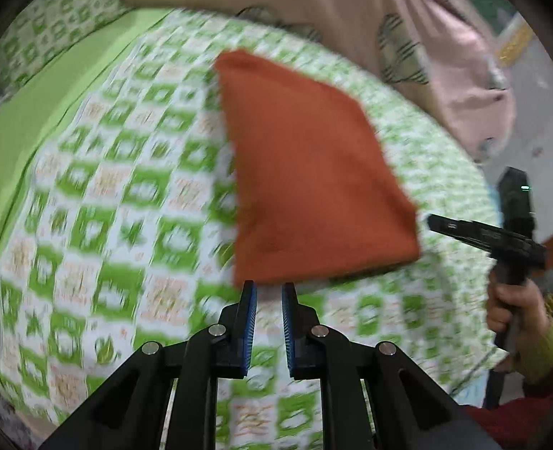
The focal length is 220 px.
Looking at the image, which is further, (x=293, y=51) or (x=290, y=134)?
(x=293, y=51)

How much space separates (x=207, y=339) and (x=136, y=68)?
35.8cm

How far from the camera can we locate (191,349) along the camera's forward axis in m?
0.06

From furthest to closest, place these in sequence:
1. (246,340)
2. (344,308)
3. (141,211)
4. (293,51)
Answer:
(293,51) → (344,308) → (141,211) → (246,340)

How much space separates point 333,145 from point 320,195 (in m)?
0.08

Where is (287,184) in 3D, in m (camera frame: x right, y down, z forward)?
(0.009, -0.034, 0.185)

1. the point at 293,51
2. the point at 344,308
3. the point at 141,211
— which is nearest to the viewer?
the point at 141,211

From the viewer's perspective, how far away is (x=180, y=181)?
7.53 inches

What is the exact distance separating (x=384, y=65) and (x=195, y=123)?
1.644 ft

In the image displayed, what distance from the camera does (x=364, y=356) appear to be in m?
0.07

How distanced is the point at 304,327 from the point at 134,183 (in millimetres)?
186

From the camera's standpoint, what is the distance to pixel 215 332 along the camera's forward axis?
0.07m

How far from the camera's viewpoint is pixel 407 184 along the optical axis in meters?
0.34

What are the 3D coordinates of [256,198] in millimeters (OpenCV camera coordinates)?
(-16, -21, 172)

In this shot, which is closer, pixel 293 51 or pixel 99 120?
pixel 99 120

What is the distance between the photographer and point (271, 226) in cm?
16.8

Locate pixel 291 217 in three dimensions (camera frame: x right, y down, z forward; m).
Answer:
(0.012, -0.006, 0.176)

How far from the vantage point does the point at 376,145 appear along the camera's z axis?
28.7cm

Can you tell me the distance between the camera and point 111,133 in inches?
7.00

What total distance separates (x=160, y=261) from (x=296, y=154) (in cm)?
15.2

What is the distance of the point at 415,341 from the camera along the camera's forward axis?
8.41 inches

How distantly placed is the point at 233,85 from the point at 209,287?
21.7cm

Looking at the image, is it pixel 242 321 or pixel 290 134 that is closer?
pixel 242 321
